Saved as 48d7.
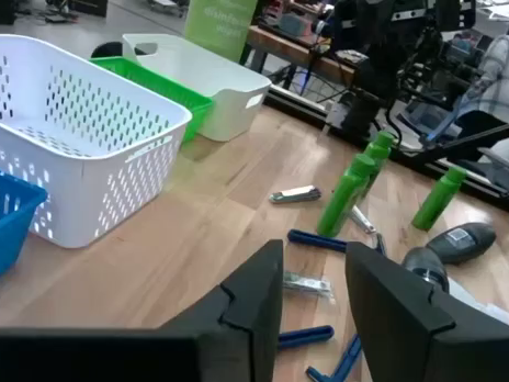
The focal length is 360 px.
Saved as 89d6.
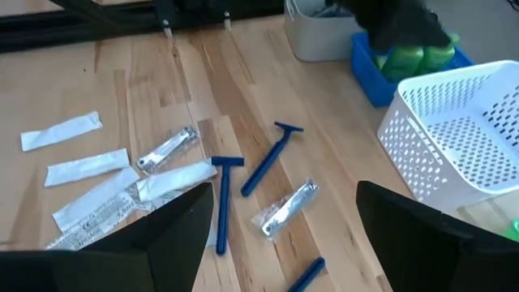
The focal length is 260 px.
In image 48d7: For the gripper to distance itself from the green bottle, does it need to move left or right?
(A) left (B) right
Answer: A
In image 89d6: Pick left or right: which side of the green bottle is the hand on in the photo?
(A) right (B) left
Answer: B
